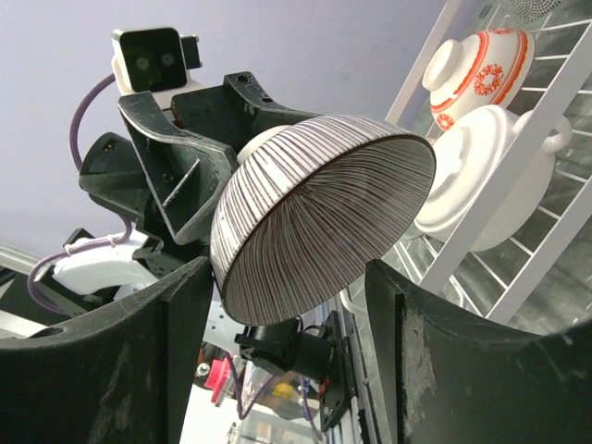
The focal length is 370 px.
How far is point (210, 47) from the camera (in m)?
0.672
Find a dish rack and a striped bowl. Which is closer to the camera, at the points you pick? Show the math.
Dish rack: at (492, 282), depth ~ 31.6 cm
Striped bowl: at (319, 203), depth ~ 20.0 cm
Depths: 20.0 < 31.6
Closer to the camera: striped bowl
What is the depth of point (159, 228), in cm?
33.9
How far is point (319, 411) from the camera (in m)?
0.530
